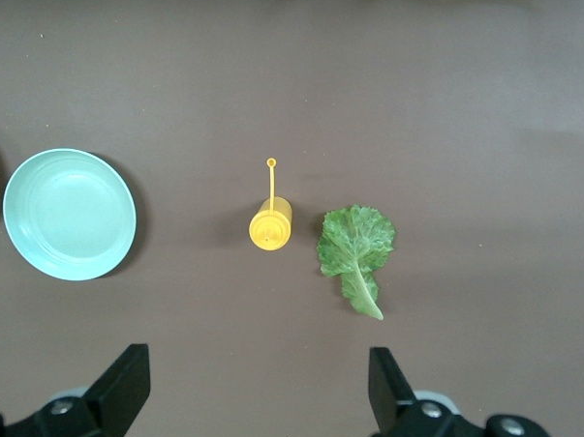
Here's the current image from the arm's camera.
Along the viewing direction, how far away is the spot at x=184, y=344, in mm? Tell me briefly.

Relative to the camera, the spot at x=184, y=344 sits at a depth of 604mm.

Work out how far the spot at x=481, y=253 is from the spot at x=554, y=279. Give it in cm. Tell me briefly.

The direct distance between the spot at x=481, y=253 and the spot at x=554, y=279 works out to 12.2cm.

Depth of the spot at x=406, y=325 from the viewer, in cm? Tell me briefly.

Along the camera's viewing axis, the spot at x=406, y=325 is 59.4cm out.

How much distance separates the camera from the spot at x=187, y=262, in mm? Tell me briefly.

Measured from the camera, the spot at x=187, y=262 is 582mm away.

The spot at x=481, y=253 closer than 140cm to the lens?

Yes.

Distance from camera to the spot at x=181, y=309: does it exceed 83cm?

No.

